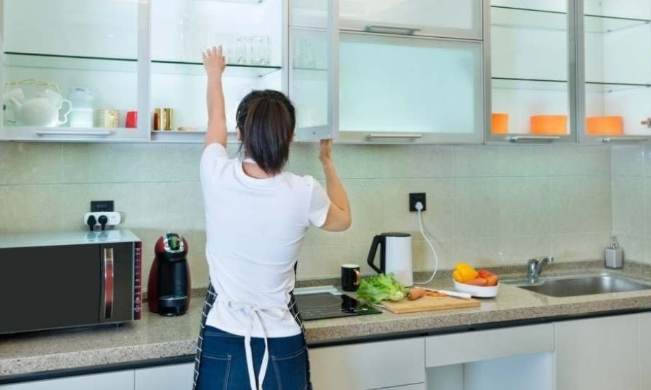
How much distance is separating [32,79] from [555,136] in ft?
6.81

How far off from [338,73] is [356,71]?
0.30 meters

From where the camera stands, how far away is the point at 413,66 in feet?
8.04

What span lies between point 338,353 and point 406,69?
1.19 m

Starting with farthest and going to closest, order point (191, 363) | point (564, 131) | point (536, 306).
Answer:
point (564, 131) → point (536, 306) → point (191, 363)

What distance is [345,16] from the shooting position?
2.32 m

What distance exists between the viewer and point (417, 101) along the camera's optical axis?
2459 millimetres

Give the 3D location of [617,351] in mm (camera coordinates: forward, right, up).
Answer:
(2359, 1166, -624)

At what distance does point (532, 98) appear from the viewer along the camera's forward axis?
2668 mm

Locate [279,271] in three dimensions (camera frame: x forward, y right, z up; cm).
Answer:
(160, -13, -21)

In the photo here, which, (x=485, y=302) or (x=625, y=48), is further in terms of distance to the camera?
(x=625, y=48)

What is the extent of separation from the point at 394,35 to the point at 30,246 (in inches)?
60.7

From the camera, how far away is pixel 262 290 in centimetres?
159

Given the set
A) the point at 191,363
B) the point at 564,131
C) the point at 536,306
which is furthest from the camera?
the point at 564,131

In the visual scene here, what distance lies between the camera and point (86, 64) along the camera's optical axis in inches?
79.7

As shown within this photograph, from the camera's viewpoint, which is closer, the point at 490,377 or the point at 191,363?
the point at 191,363

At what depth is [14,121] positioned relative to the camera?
187cm

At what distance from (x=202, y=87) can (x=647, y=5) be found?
209cm

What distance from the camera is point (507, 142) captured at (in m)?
2.53

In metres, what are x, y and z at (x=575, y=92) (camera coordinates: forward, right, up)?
(2.65, 1.12, 0.46)

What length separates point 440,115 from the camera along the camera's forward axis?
2479mm

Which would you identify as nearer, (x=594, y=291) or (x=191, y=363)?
(x=191, y=363)

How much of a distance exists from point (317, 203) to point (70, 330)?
92cm
